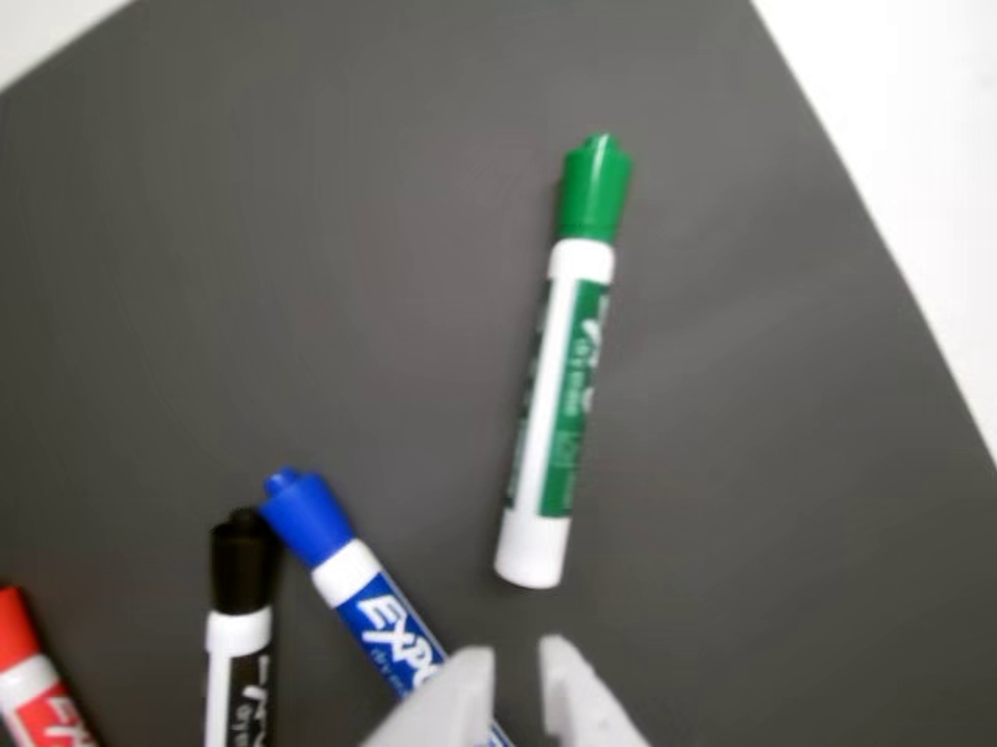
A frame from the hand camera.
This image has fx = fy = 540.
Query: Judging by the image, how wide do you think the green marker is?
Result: 1.8 cm.
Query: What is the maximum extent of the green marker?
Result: 13.2 cm.
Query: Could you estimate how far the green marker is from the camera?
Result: 15.5 cm.
